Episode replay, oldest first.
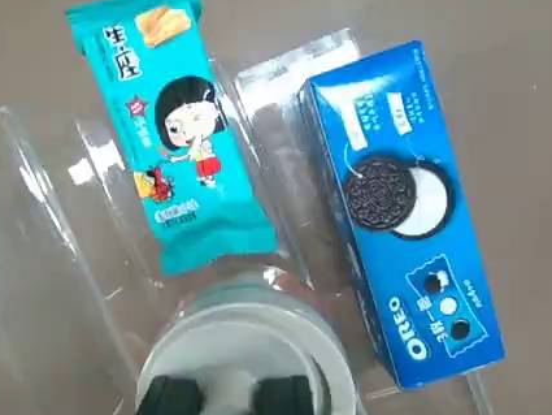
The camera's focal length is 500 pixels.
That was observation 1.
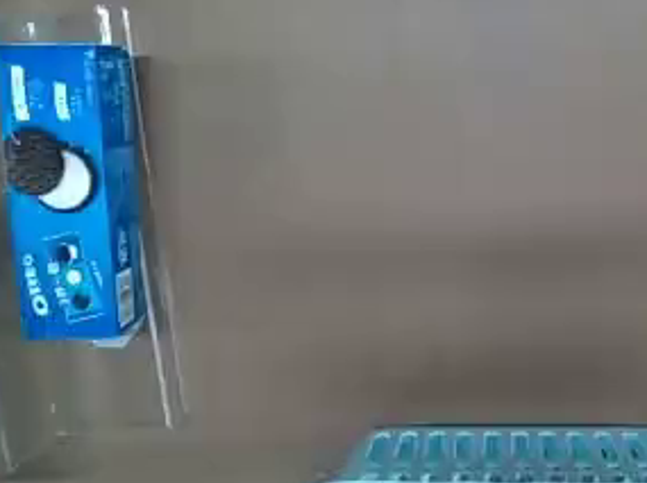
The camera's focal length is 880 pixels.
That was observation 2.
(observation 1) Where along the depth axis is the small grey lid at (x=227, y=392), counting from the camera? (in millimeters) It's about 150 mm away.
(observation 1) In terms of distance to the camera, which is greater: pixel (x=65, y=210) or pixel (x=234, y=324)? My answer is pixel (x=65, y=210).
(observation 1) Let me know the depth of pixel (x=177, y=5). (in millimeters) I'd estimate 212 mm.
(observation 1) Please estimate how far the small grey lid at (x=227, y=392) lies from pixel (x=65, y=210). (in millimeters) Around 230 mm, point to point.
